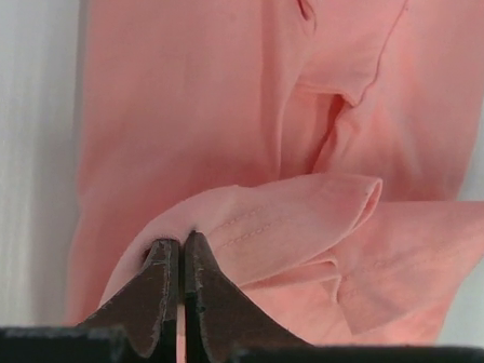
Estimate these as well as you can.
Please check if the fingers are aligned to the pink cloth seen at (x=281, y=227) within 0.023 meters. no
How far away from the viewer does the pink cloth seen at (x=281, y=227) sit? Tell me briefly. Depth: 0.169 meters.
